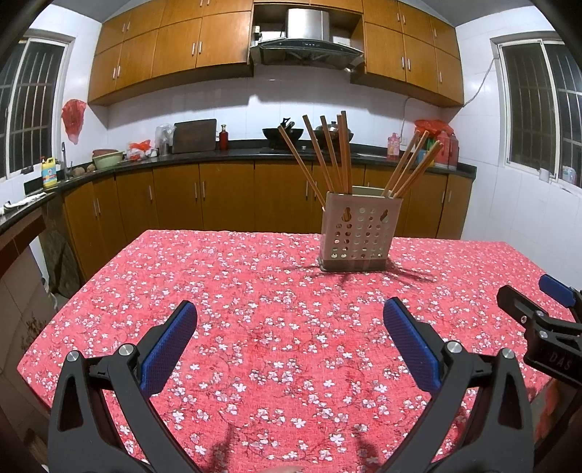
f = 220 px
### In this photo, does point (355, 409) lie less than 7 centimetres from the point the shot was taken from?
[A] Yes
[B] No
B

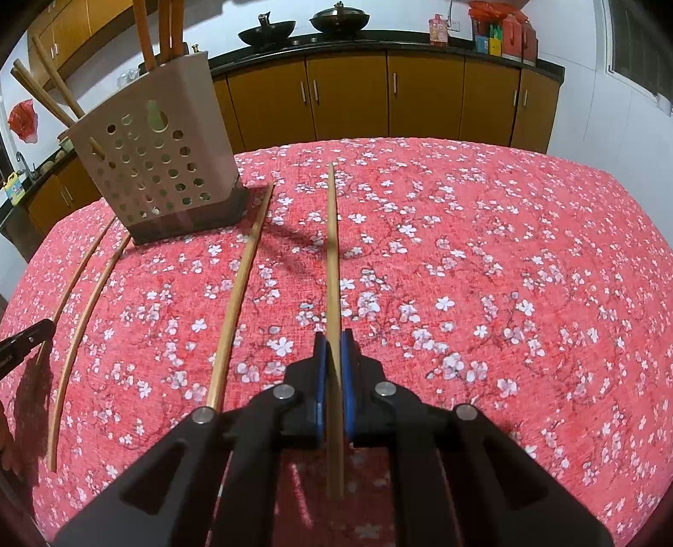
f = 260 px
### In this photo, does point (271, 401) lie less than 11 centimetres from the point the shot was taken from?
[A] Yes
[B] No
A

